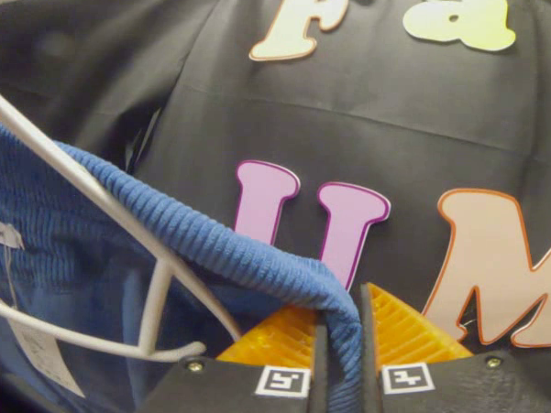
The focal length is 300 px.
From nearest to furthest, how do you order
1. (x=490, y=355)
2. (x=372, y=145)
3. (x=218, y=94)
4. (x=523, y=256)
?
(x=490, y=355) < (x=523, y=256) < (x=372, y=145) < (x=218, y=94)

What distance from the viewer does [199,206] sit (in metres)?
0.614

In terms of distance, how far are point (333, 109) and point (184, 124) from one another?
37.6 centimetres

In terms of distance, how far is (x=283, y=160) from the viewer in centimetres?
52.2

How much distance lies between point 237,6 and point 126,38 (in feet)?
1.184

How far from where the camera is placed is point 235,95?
602 millimetres

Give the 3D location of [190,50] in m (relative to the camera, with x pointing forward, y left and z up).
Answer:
(0.707, 0.277, 0.490)

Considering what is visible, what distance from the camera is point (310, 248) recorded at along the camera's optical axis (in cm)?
49.1

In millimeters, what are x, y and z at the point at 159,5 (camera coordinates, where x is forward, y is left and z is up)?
(597, 383, 613)

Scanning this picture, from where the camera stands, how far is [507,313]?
321 mm

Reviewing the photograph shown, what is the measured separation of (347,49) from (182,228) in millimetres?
552

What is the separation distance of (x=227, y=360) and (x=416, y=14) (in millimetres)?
695

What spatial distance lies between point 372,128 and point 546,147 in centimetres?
30.7

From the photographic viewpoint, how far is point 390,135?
1.414ft

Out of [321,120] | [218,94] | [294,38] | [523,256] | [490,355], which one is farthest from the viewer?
[218,94]

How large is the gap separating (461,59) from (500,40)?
0.355 feet

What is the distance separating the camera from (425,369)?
64 millimetres

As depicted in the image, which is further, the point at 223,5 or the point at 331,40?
the point at 223,5

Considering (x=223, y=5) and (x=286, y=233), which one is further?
(x=223, y=5)

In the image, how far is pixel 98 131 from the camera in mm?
594

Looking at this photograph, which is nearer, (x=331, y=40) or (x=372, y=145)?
(x=372, y=145)

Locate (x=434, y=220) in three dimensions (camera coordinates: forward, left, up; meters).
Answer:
(0.387, -0.234, -0.030)

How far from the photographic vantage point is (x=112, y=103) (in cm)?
59.7
